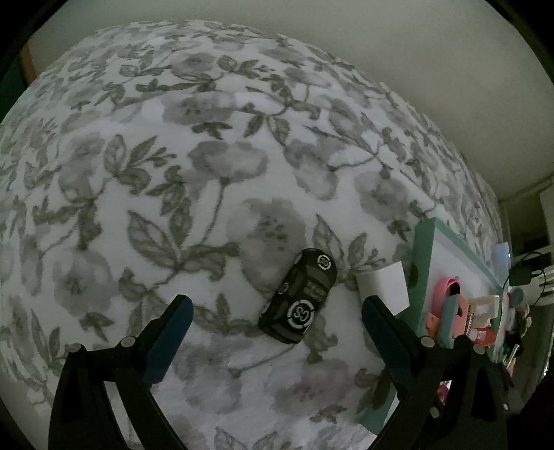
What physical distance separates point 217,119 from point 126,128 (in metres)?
0.10

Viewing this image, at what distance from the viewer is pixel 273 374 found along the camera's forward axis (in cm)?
13.7

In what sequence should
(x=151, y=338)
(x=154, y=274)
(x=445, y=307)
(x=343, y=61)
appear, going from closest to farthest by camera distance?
(x=151, y=338), (x=154, y=274), (x=445, y=307), (x=343, y=61)

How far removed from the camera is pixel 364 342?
0.16m

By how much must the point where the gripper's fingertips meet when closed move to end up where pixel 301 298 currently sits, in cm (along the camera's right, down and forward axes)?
(1.6, 0.4, 0.0)

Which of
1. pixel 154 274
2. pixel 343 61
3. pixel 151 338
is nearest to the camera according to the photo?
pixel 151 338

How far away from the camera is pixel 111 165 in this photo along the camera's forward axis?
14.1cm

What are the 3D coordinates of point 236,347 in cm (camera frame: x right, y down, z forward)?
(-2.8, 7.8, 13.7)

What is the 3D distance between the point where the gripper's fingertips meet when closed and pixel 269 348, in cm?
4.8

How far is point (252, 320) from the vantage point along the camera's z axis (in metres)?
0.14

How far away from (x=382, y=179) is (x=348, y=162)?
42 mm

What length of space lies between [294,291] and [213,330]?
0.06 meters

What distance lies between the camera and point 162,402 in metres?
0.11

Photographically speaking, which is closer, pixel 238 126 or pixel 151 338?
pixel 151 338

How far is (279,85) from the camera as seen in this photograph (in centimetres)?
21.1

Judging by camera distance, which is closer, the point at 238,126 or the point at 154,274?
the point at 154,274

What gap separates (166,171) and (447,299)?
0.991 ft

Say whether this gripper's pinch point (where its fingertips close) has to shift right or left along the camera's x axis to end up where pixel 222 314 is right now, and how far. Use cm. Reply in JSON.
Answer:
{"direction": "left", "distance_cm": 3.8}

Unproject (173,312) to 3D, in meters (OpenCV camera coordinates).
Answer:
(-0.047, 0.034, 0.086)

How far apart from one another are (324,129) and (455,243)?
0.21 m

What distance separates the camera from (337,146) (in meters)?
0.19

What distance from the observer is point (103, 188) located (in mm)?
136

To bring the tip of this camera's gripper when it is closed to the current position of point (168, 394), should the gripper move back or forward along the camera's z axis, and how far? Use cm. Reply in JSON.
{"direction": "back", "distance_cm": 1.8}

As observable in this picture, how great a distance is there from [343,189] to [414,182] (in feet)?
0.40

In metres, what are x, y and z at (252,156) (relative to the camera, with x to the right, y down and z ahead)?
(-0.021, -0.071, 0.177)

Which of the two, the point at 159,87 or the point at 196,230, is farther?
the point at 159,87

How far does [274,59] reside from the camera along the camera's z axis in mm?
229
